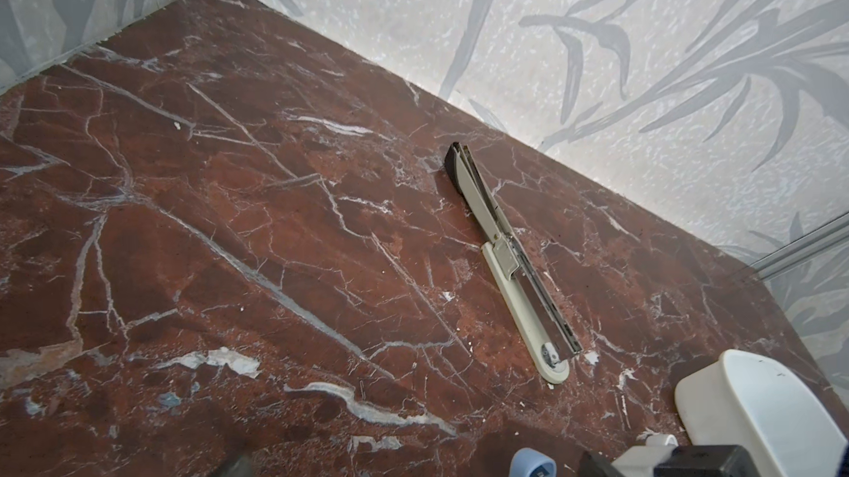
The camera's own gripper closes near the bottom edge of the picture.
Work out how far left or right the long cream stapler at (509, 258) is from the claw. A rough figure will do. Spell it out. Right one hundred four millimetres
